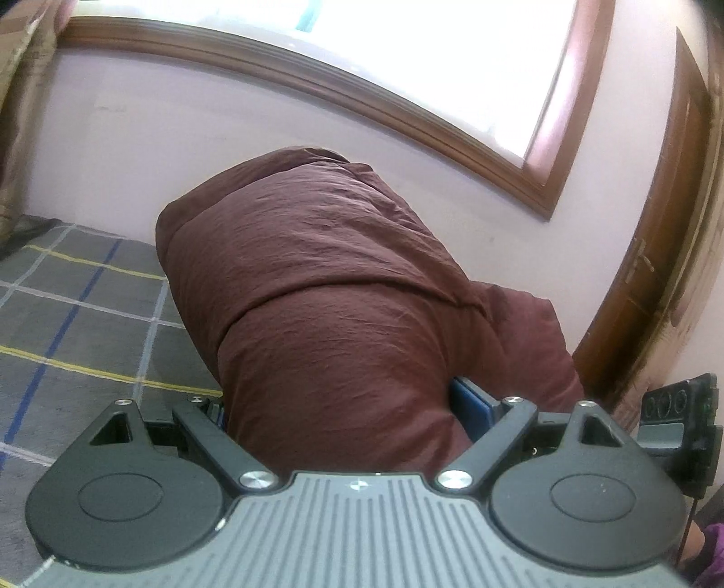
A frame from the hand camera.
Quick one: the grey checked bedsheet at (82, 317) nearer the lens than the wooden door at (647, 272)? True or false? True
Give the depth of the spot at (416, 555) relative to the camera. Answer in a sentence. In this image, the depth of the spot at (416, 555) is roughly 4.3 centimetres.
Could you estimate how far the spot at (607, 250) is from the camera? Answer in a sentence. The depth of the spot at (607, 250) is 83.7 centimetres.
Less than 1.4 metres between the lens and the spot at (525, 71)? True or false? True
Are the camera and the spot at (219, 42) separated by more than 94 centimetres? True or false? False
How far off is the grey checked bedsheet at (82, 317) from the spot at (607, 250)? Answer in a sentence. A string stretched from the spot at (607, 250) to the grey checked bedsheet at (82, 317) would measure 125.5 centimetres.
